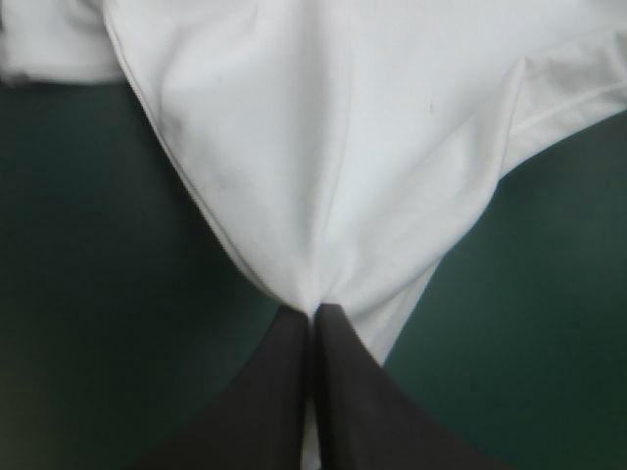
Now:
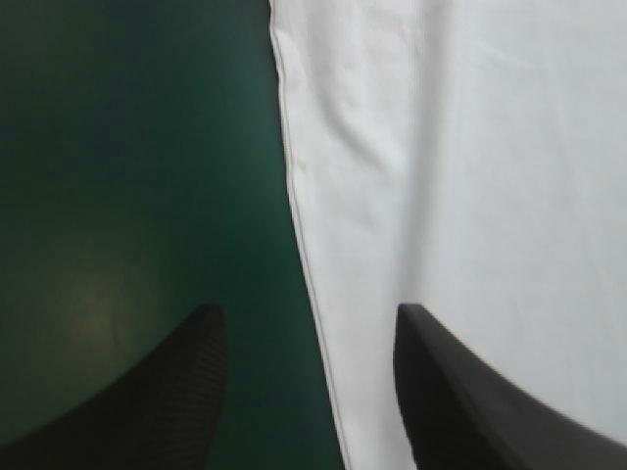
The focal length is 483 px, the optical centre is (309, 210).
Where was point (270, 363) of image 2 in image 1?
out of view
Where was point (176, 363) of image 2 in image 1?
on the gripper
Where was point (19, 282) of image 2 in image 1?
out of view
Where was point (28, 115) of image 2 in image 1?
out of view
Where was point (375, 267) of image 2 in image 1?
out of view
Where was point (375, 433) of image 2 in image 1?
out of view
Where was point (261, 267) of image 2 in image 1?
out of view
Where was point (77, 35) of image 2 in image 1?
out of view
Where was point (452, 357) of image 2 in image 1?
on the gripper
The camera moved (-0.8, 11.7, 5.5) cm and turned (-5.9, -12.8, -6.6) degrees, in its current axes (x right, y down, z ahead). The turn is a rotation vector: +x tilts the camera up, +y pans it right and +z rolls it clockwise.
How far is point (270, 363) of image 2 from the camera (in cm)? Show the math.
Same point in image 1: out of view, so can't triangulate
Estimated depth ≈ 24.4 cm
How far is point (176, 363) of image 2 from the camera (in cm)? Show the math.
Same point in image 1: it moves with the camera, so can't triangulate
Estimated depth ≈ 8.7 cm
